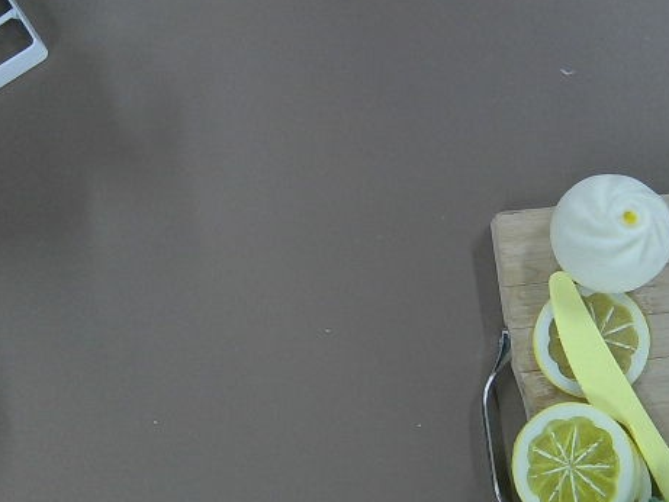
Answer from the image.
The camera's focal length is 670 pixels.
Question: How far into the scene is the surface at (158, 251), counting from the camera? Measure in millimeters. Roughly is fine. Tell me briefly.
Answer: About 379 millimetres.

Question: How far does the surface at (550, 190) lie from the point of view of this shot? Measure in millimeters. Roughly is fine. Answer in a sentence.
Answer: It's about 369 millimetres away.

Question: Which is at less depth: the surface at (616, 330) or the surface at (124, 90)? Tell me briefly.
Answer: Going with the surface at (616, 330).

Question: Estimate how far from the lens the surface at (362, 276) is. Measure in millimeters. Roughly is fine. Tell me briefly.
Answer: Estimated at 366 millimetres.

